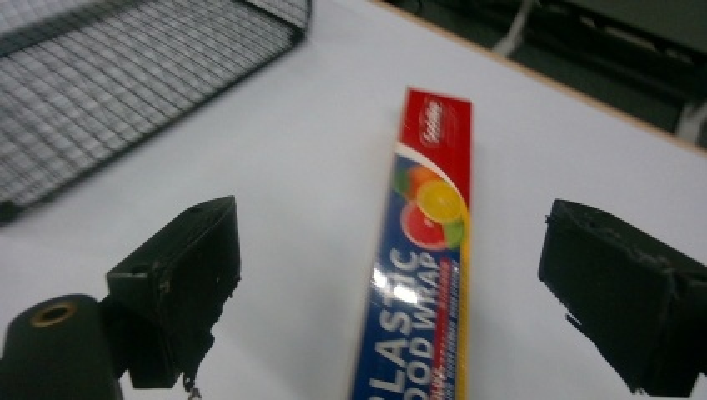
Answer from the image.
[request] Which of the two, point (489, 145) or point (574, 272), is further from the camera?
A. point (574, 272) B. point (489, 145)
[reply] B
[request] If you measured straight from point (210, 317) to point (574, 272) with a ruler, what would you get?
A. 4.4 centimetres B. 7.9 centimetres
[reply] B
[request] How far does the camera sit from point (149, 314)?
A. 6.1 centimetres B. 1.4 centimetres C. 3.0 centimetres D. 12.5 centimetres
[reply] A
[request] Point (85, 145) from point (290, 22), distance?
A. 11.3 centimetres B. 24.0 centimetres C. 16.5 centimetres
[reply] B
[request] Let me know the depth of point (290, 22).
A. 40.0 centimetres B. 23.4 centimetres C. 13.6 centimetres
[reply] A
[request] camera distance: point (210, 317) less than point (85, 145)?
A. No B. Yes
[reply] B
